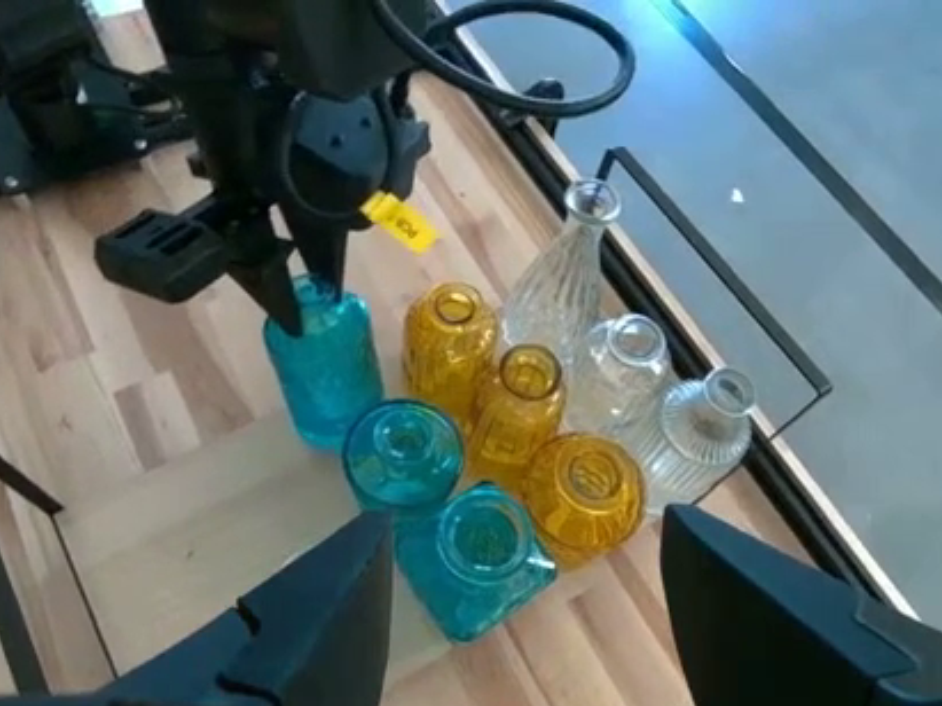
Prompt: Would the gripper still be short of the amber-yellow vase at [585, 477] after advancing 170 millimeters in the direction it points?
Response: yep

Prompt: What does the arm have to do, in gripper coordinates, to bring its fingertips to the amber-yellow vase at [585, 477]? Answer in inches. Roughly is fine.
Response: It's 2 inches to the right, 5 inches down and 11 inches forward in the gripper's frame.

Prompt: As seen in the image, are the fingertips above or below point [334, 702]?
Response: In the image, the fingertips are above point [334, 702].

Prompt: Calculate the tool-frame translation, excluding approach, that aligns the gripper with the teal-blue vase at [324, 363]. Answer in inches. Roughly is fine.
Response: The sideways and vertical offset from the gripper's axis to the teal-blue vase at [324, 363] is 4 inches to the left and 3 inches down.

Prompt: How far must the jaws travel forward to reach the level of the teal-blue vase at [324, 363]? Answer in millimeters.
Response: Approx. 319 millimeters.

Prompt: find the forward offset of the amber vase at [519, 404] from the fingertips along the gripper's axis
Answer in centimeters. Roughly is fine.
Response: 30 centimeters more.

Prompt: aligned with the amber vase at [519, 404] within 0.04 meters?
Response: nope

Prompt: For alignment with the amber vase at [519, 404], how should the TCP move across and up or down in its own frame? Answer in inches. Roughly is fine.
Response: Aligning the claw with the amber vase at [519, 404] in the end effector's frame takes 1 inch to the right and 3 inches down.

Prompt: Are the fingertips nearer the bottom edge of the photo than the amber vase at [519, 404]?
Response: Yep.

